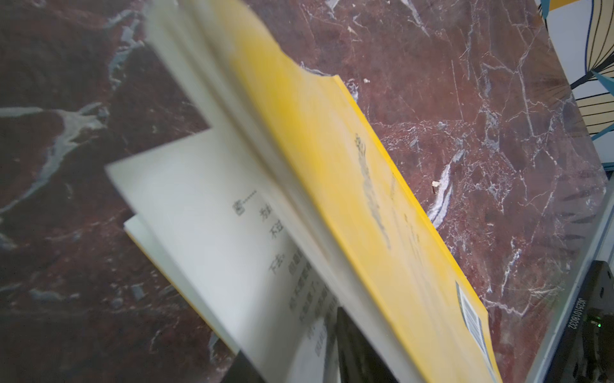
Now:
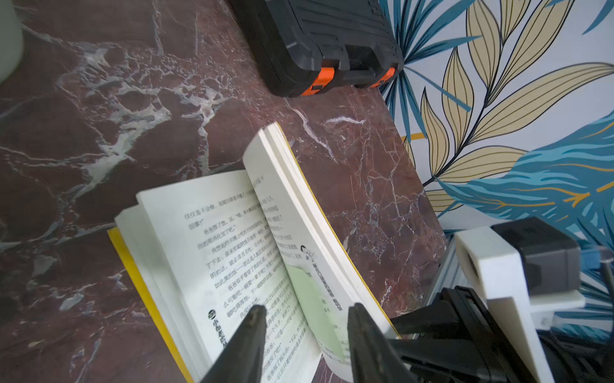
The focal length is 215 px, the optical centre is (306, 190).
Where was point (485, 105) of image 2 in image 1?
out of view
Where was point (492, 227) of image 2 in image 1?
out of view
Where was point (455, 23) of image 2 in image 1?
out of view
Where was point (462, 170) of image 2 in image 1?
out of view
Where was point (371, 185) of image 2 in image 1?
[487, 80]
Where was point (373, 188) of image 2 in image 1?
[491, 86]
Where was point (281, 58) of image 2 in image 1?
out of view
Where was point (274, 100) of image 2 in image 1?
out of view
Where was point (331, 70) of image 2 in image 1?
out of view
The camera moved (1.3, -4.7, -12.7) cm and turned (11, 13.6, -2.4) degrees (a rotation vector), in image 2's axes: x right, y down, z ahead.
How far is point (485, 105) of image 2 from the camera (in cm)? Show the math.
In image 1: out of view, so can't triangulate
Depth by eye ≈ 47.8 cm
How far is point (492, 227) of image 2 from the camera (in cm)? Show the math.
In image 1: out of view, so can't triangulate
Depth by eye ≈ 13.6 cm
